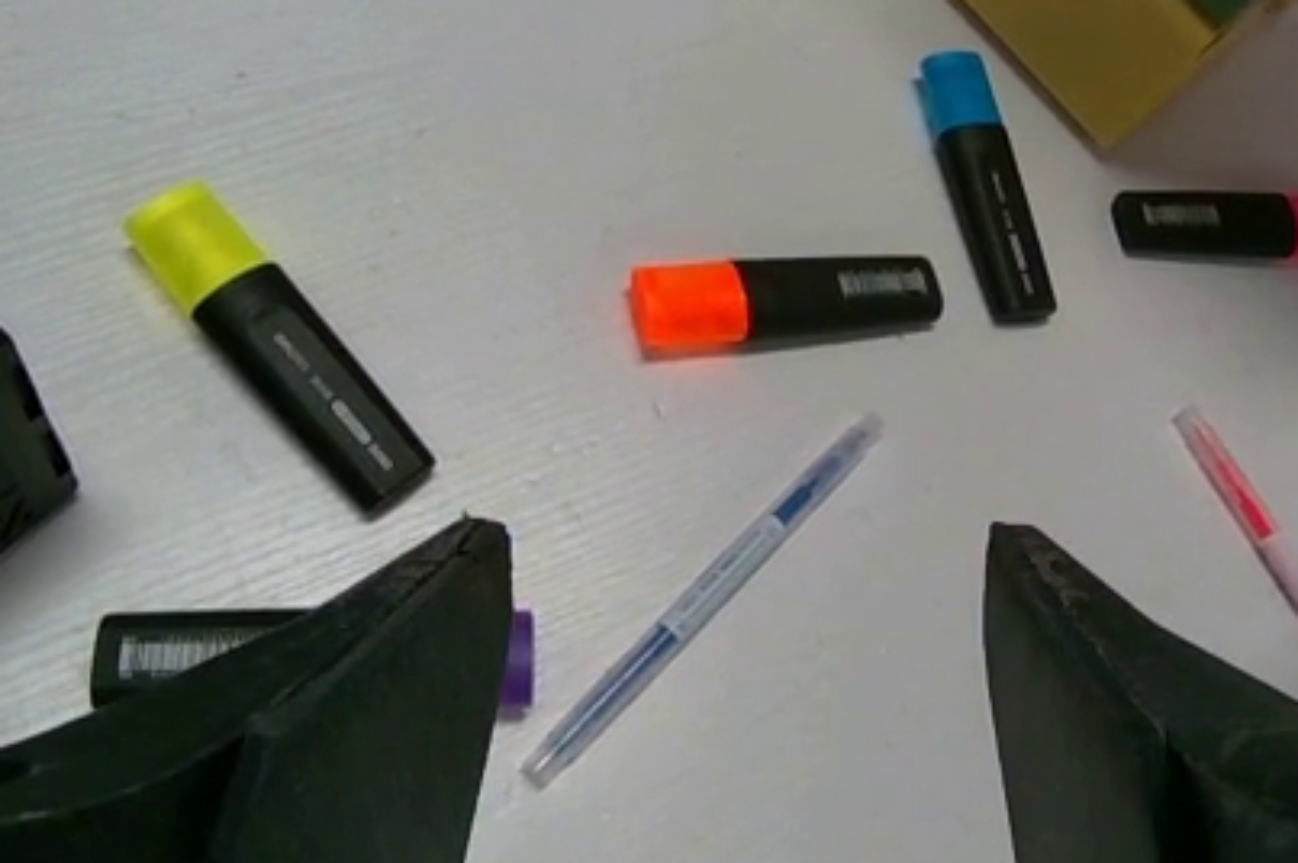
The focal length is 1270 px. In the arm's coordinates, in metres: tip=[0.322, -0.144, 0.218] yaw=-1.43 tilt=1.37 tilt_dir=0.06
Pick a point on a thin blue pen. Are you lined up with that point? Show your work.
Thin blue pen: at (735, 565)
Where the gripper would land if lowered straight down: (495, 818)
Gap right in the image: about 0.062 m
Gap up in the image: about 0.075 m
Image right, in the arm's axes = (cos(yaw), sin(yaw)) = (cos(-1.43), sin(-1.43)) = (0.140, -0.990)
Image up, in the arm's axes = (-sin(yaw), cos(yaw)) = (0.990, 0.140)
Move = gap right * image right + gap up * image up = 0.062 * (0.140, -0.990) + 0.075 * (0.990, 0.140) = (0.083, -0.051) m
Target = tip + move = (0.322, -0.144) + (0.083, -0.051) = (0.405, -0.195) m
Distance to move = sqrt(0.083^2 + (-0.051)^2) = 0.097 m
Lined up (within 0.02 m)? 0.097 >= 0.02, so no
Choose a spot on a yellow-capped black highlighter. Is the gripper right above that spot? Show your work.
Yellow-capped black highlighter: at (201, 252)
Where the gripper would land if lowered straight down: (495, 818)
Gap right in the image: about -0.097 m
Gap up in the image: about 0.141 m
Image right, in the arm's axes = (cos(yaw), sin(yaw)) = (cos(-1.43), sin(-1.43)) = (0.140, -0.990)
Image up, in the arm's axes = (-sin(yaw), cos(yaw)) = (0.990, 0.140)
Move = gap right * image right + gap up * image up = -0.097 * (0.140, -0.990) + 0.141 * (0.990, 0.140) = (0.126, 0.116) m
Target = tip + move = (0.322, -0.144) + (0.126, 0.116) = (0.448, -0.028) m
Distance to move = sqrt(0.126^2 + 0.116^2) = 0.171 m
Lined up (within 0.02 m)? 0.171 >= 0.02, so no
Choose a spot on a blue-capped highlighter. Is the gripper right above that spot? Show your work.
Blue-capped highlighter: at (974, 146)
Where the gripper would land if lowered straight down: (495, 818)
Gap right in the image: about 0.142 m
Gap up in the image: about 0.236 m
Image right, in the arm's axes = (cos(yaw), sin(yaw)) = (cos(-1.43), sin(-1.43)) = (0.140, -0.990)
Image up, in the arm's axes = (-sin(yaw), cos(yaw)) = (0.990, 0.140)
Move = gap right * image right + gap up * image up = 0.142 * (0.140, -0.990) + 0.236 * (0.990, 0.140) = (0.254, -0.108) m
Target = tip + move = (0.322, -0.144) + (0.254, -0.108) = (0.576, -0.252) m
Distance to move = sqrt(0.254^2 + (-0.108)^2) = 0.276 m
Lined up (within 0.02 m)? 0.276 >= 0.02, so no
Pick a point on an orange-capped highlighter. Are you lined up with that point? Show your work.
Orange-capped highlighter: at (694, 307)
Where the gripper would land if lowered straight down: (495, 818)
Gap right in the image: about 0.042 m
Gap up in the image: about 0.151 m
Image right, in the arm's axes = (cos(yaw), sin(yaw)) = (cos(-1.43), sin(-1.43)) = (0.140, -0.990)
Image up, in the arm's axes = (-sin(yaw), cos(yaw)) = (0.990, 0.140)
Move = gap right * image right + gap up * image up = 0.042 * (0.140, -0.990) + 0.151 * (0.990, 0.140) = (0.155, -0.020) m
Target = tip + move = (0.322, -0.144) + (0.155, -0.020) = (0.477, -0.164) m
Distance to move = sqrt(0.155^2 + (-0.020)^2) = 0.156 m
Lined up (within 0.02 m)? 0.156 >= 0.02, so no
